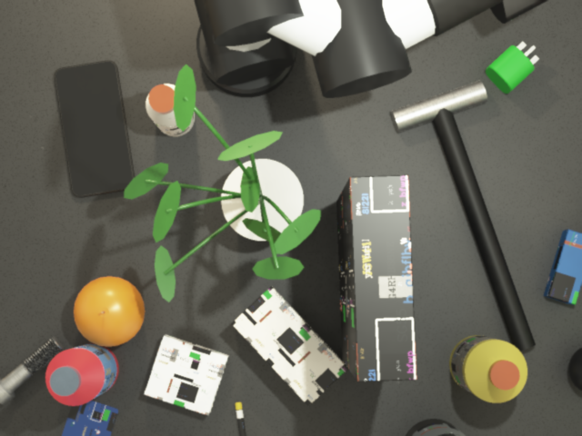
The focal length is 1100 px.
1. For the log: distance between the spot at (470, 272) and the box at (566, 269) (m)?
0.1
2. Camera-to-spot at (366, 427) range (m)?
1.3
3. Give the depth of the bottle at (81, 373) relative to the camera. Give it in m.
1.1
